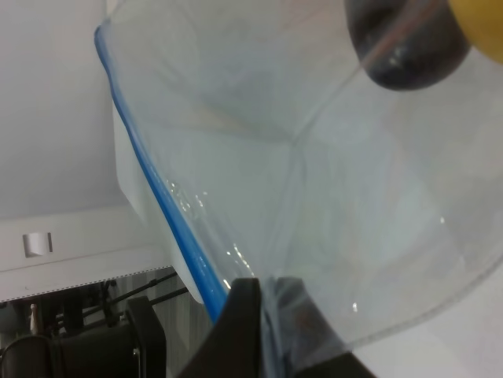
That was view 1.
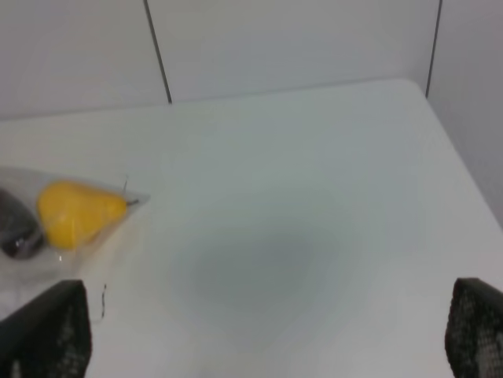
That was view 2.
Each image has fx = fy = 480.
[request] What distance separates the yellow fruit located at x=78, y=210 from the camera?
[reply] About 52.1cm
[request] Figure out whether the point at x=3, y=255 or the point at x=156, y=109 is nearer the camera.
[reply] The point at x=3, y=255
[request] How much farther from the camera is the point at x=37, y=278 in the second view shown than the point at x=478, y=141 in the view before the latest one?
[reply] 28.5cm
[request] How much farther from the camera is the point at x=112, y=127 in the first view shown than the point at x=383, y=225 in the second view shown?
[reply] 35.0cm
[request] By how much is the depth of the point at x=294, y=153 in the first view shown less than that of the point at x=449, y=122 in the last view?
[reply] 41.5cm
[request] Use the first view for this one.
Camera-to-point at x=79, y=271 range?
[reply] About 152.3cm
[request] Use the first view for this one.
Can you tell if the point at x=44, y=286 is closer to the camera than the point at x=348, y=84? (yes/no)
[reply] No
